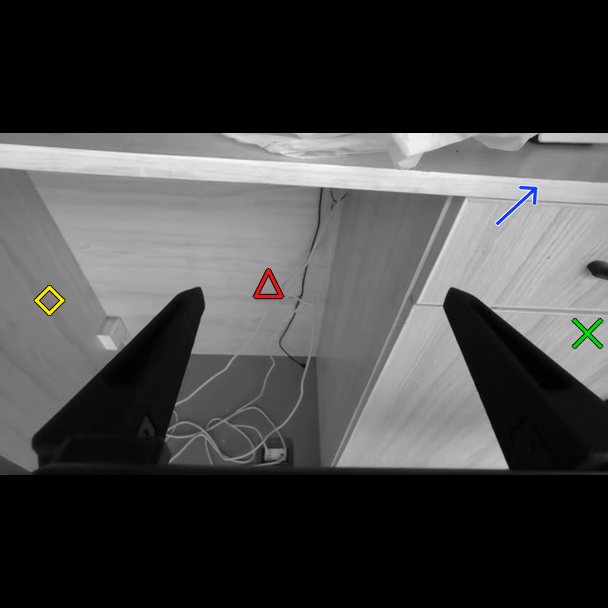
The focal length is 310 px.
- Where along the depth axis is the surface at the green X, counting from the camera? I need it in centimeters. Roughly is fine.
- ~38cm
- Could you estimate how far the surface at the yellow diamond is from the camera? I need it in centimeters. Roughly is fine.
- ~80cm
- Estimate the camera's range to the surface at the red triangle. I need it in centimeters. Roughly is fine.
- ~98cm
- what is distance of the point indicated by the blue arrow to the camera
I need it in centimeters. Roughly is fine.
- ~25cm
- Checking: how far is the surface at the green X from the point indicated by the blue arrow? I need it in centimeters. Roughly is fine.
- ~24cm
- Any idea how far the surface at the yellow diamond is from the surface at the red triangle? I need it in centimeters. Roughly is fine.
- ~58cm
